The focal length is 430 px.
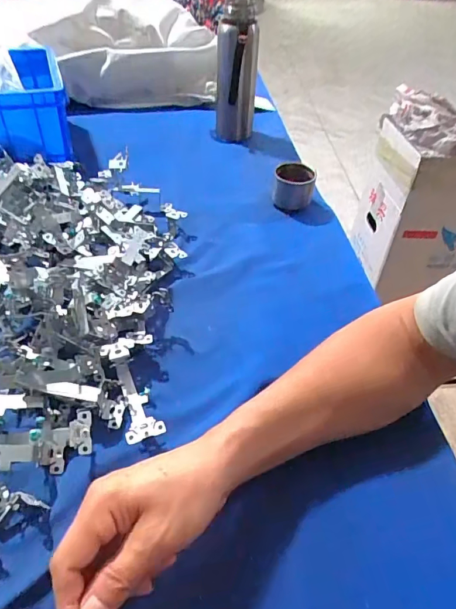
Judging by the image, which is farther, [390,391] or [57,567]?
[390,391]

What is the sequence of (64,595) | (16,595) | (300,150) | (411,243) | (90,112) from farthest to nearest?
1. (300,150)
2. (411,243)
3. (90,112)
4. (16,595)
5. (64,595)

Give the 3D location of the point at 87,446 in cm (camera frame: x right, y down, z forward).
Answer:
(-11.2, 11.3, 33.3)

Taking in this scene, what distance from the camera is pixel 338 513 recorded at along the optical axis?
1.156 ft

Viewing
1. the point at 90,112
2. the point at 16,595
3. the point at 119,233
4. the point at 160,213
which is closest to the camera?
the point at 16,595

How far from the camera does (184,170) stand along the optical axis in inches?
34.53

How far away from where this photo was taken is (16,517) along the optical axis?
322 millimetres

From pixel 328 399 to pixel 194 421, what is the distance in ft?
0.411

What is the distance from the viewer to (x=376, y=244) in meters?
1.223

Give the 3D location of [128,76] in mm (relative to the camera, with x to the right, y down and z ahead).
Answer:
(-217, -493, 955)

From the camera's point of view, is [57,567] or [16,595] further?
[16,595]

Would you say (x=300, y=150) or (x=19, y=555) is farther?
(x=300, y=150)

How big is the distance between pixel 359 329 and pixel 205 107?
0.781 meters

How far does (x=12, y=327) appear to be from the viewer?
16.58 inches

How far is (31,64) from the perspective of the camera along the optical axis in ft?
2.584

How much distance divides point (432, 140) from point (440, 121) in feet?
0.191

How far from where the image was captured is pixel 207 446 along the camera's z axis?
1.004 ft

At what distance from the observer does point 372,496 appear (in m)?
0.363

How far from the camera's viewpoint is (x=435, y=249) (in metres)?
1.151

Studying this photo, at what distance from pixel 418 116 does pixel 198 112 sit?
2.111 feet

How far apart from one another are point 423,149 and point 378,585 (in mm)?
1145

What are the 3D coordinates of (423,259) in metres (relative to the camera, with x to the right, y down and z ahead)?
(0.516, -0.117, 1.164)

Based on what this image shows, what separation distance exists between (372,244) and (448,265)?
0.669 feet
